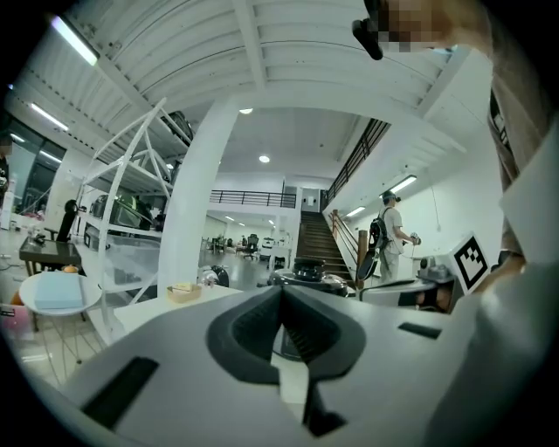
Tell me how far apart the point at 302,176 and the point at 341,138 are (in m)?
3.06

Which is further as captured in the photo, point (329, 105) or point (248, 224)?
point (248, 224)

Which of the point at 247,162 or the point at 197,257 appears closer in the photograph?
the point at 197,257

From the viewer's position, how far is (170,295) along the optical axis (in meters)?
0.44

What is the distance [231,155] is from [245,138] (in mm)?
1609

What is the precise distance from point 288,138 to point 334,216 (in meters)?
4.14

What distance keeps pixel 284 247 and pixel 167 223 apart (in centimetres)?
233.6

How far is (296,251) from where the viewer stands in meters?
2.63

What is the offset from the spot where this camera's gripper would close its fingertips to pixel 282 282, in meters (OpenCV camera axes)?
(0.000, 0.103, 0.218)

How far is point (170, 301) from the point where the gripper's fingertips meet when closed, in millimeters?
657

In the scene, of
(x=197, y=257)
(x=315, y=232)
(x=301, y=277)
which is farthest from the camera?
(x=315, y=232)

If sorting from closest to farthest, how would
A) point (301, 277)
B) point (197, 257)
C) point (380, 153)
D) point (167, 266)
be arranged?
point (301, 277) < point (167, 266) < point (197, 257) < point (380, 153)

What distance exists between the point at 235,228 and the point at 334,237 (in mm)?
5451

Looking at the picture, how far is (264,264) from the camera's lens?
4.70 m

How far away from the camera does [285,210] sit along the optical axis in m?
6.87

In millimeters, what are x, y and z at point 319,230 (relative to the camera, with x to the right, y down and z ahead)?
(1500, 302, 4834)

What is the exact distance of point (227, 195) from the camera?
23.539ft

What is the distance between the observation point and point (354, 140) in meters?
4.89

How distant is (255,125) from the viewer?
469.6 centimetres

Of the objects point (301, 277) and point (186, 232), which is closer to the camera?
point (301, 277)

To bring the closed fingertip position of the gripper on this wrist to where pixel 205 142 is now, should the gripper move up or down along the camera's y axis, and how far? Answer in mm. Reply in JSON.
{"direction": "up", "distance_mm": 764}

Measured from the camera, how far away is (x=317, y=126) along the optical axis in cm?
477.3

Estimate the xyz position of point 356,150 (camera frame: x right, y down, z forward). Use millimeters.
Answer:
(2228, -2093, 3192)

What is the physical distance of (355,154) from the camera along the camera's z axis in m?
3.28

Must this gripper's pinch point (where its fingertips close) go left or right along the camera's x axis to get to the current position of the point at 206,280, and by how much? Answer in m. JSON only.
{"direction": "left", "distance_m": 0.437}

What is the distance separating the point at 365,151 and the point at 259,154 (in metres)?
5.27

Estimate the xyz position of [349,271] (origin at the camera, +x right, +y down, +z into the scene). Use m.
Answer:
(1.672, 1.149, 2.810)
